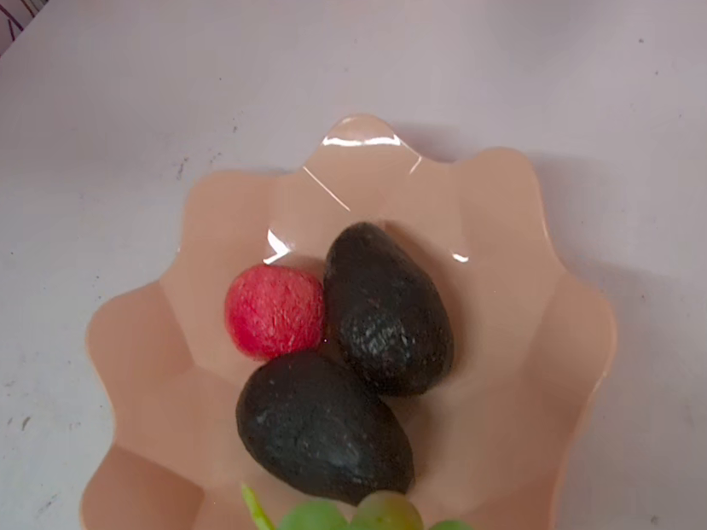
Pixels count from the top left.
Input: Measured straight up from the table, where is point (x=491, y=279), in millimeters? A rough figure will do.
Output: It's 28 millimetres up.
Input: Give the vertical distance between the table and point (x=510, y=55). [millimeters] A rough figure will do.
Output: Its height is 0 millimetres.
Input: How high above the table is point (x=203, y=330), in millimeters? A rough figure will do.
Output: It's 30 millimetres up.
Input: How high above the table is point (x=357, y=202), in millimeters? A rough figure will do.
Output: Its height is 36 millimetres.
